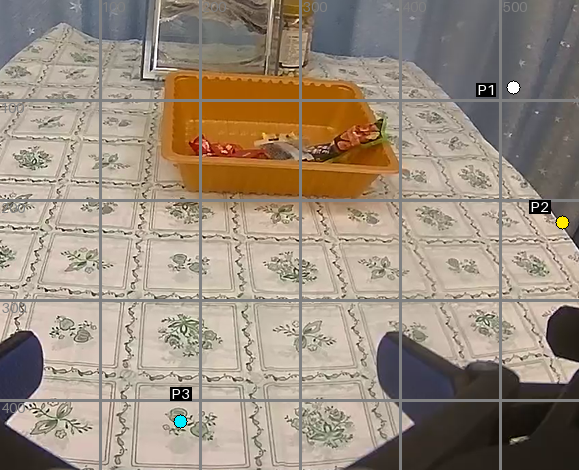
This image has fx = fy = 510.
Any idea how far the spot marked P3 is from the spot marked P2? The real-world distance between the spot marked P3 and the spot marked P2 is approximately 151.7 cm.
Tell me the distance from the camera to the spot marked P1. Along the camera's viewing axis, the spot marked P1 is 113.1 cm out.
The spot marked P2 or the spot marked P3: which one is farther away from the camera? In terms of distance to the camera, between the spot marked P2 and the spot marked P3 the larger belongs to the spot marked P2.
